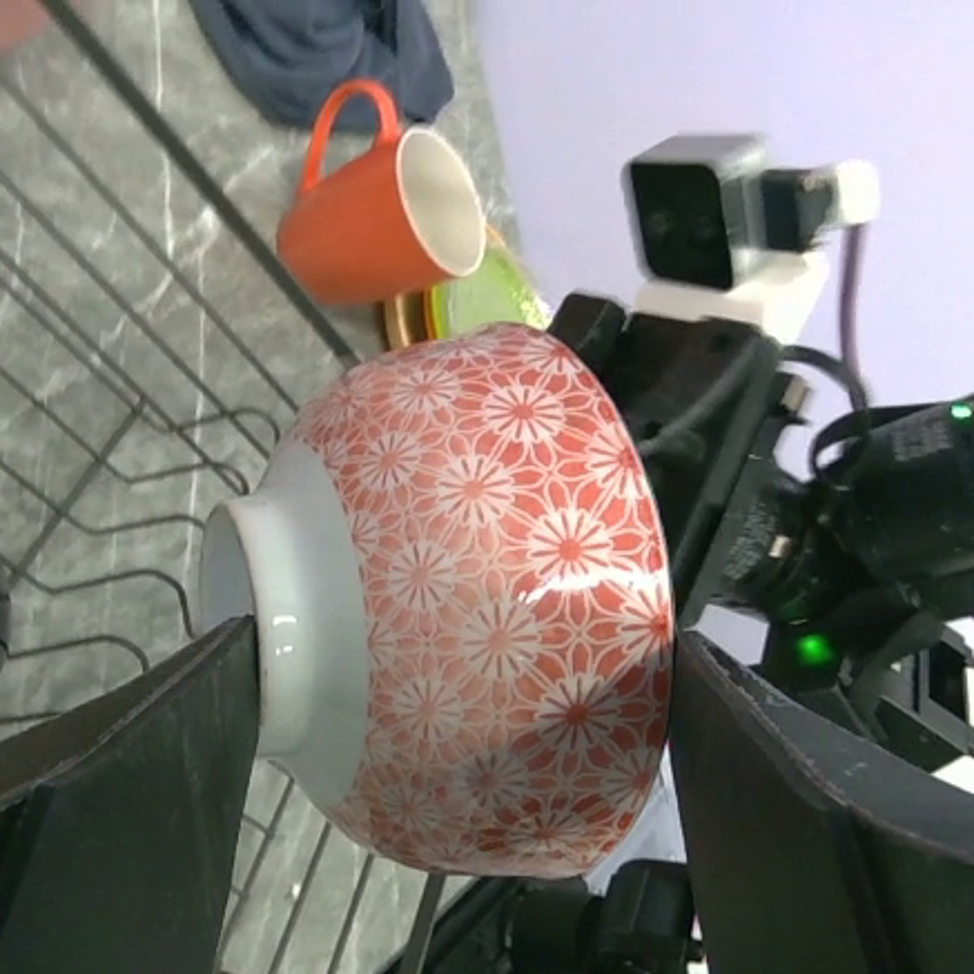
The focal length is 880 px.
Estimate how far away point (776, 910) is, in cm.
8.4
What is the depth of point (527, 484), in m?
0.134
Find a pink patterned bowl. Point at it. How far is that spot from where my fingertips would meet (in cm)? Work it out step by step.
Where the fingertips would meet: pixel (470, 644), depth ≈ 14.9 cm
Pink patterned bowl: pixel (446, 551), depth ≈ 13.1 cm
Ahead = object depth - fingertip depth = 13.1 - 14.9 = -1.8 cm
Right of the fingertips ≈ -0.3 cm
Down from the fingertips ≈ -1.6 cm
Distance = √(ahead² + right² + down²) = √((-1.8)² + (-0.3)² + (-1.6)²) = 2.4 cm
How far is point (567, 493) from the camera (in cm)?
13.4
